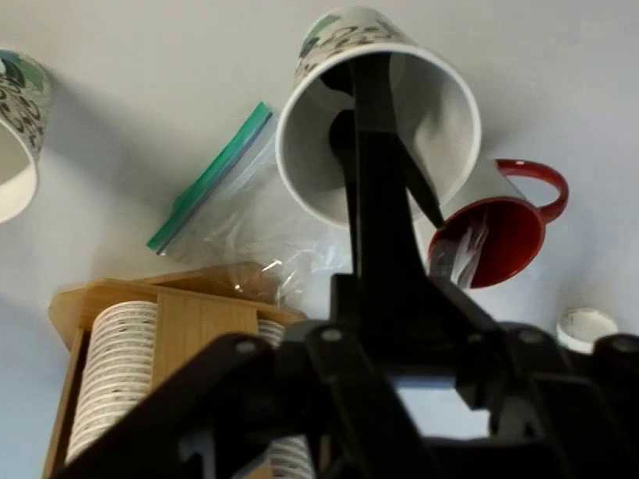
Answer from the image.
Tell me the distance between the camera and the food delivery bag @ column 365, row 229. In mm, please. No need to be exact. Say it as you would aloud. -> can't see any food delivery bag
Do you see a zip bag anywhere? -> yes
